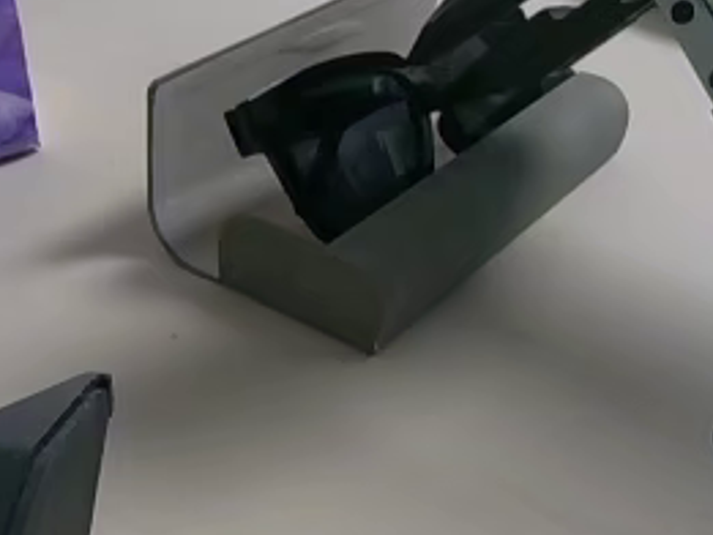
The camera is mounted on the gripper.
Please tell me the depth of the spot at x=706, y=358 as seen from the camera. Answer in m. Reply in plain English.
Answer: The distance from the camera to the spot at x=706, y=358 is 0.31 metres.
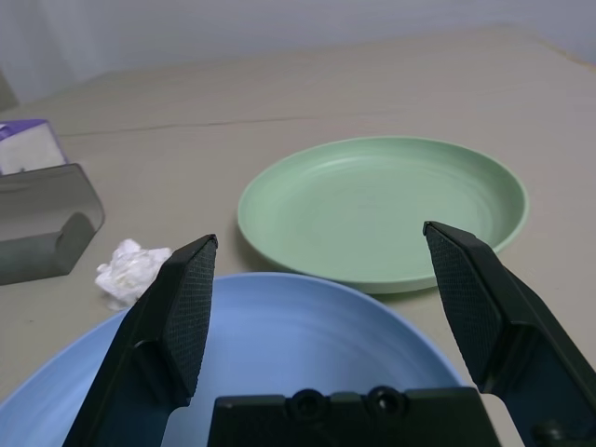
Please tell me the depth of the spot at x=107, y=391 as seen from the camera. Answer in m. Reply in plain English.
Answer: The distance from the camera to the spot at x=107, y=391 is 0.07 metres.
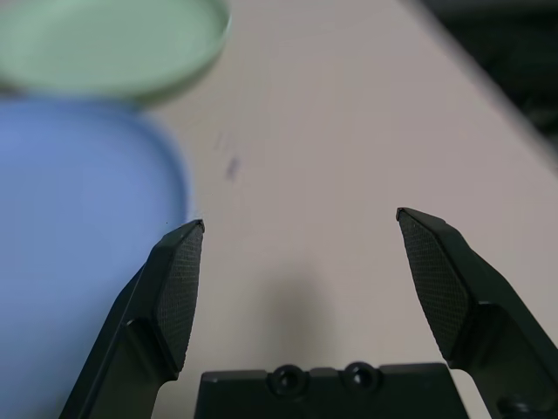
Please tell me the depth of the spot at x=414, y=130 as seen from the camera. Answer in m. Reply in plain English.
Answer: The distance from the camera to the spot at x=414, y=130 is 0.26 metres.
